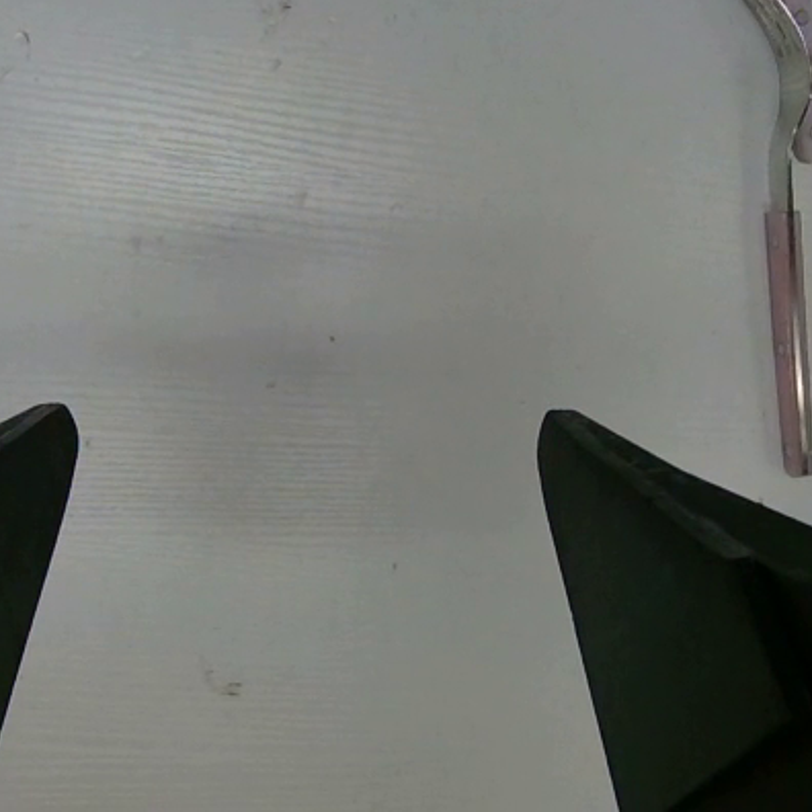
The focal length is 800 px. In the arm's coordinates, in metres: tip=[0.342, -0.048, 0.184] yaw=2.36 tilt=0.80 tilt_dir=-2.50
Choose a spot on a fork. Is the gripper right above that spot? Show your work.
Fork: at (792, 320)
Going straight down, the gripper lands at: (260, 338)
Offset right in the image ≈ 0.224 m
Offset up in the image ≈ 0.006 m
Image right, in the arm's axes = (cos(yaw), sin(yaw)) = (cos(2.36), sin(2.36)) = (-0.710, 0.704)
Image up, in the arm's axes = (-sin(yaw), cos(yaw)) = (-0.704, -0.710)
Move = offset right × image right + offset up × image up = 0.224 × (-0.710, 0.704) + 0.006 × (-0.704, -0.710) = (-0.163, 0.153) m
Target = tip + move = (0.342, -0.048) + (-0.163, 0.153) = (0.179, 0.105) m
Length of the move = √((-0.163)² + 0.153²) = 0.224 m
Lined up (within 0.02 m)? 0.224 ≥ 0.02, so no
